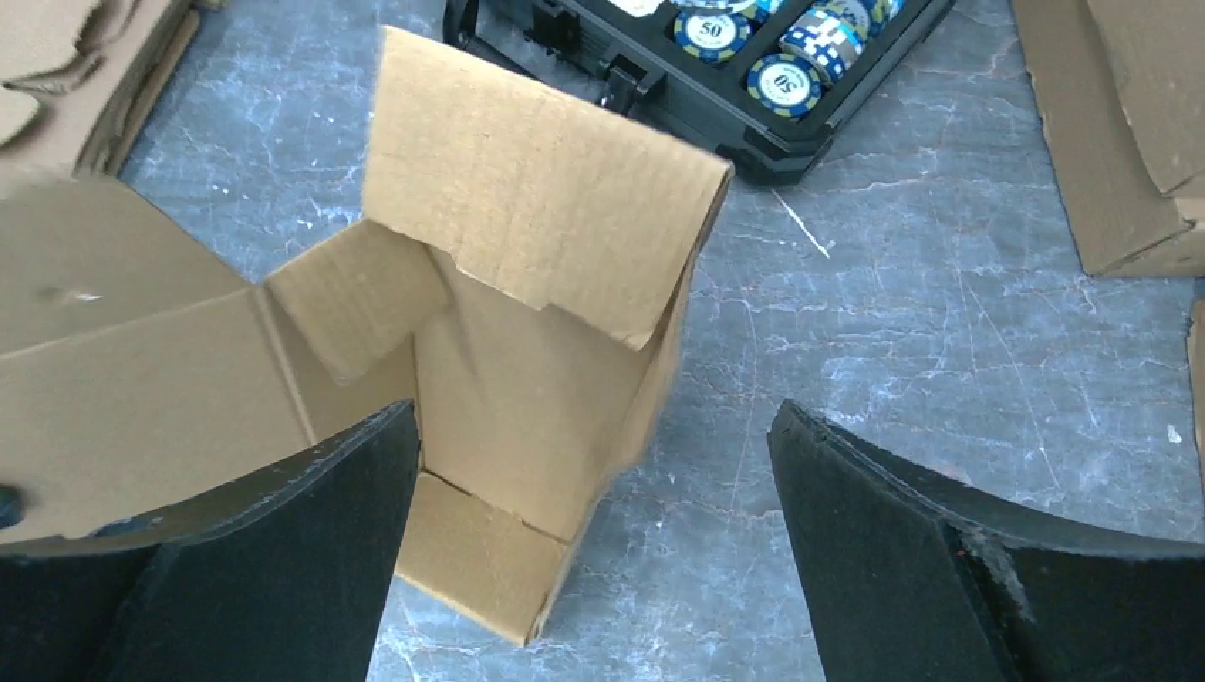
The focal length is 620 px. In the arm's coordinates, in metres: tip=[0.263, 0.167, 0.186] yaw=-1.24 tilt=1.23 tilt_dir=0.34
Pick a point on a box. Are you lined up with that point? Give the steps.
Box: at (1114, 63)
Spot straight below the gripper: (602, 489)
Gap right in the image: about 0.272 m
Gap up in the image: about 0.213 m
Image right, in the arm's axes = (cos(yaw), sin(yaw)) = (cos(-1.24), sin(-1.24)) = (0.325, -0.946)
Image up, in the arm's axes = (-sin(yaw), cos(yaw)) = (0.946, 0.325)
Move = gap right * image right + gap up * image up = 0.272 * (0.325, -0.946) + 0.213 * (0.946, 0.325) = (0.290, -0.188) m
Target = tip + move = (0.263, 0.167) + (0.290, -0.188) = (0.553, -0.021) m
Distance to move = sqrt(0.290^2 + (-0.188)^2) = 0.346 m
Lined up (within 0.02 m)? 0.346 >= 0.02, so no
